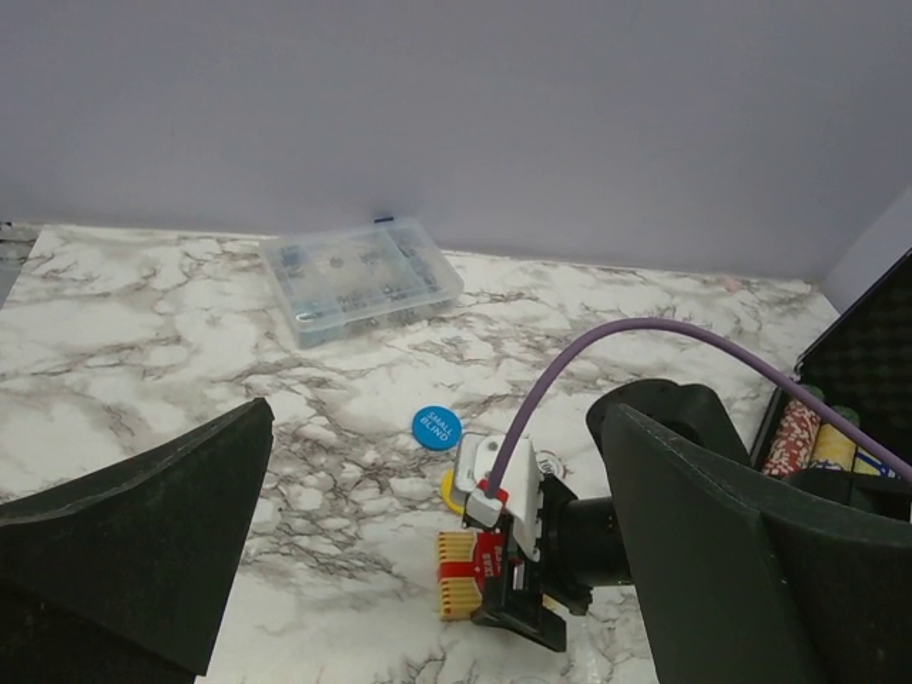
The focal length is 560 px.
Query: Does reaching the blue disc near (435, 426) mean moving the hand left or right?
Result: left
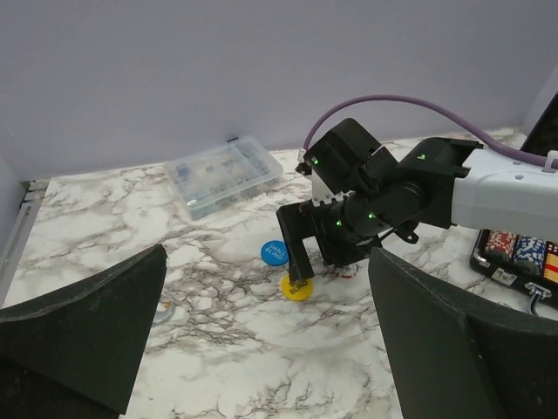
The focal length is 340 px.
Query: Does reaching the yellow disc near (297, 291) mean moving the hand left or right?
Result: right
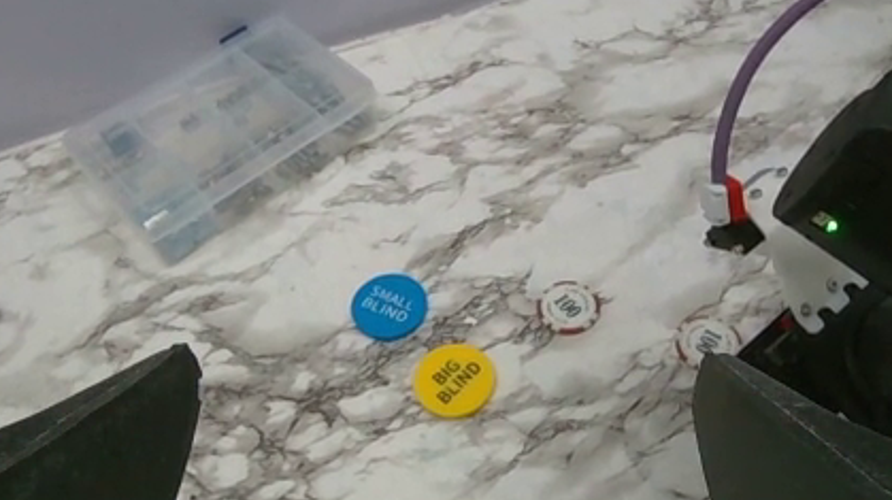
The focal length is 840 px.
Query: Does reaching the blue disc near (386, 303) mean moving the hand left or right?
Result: left
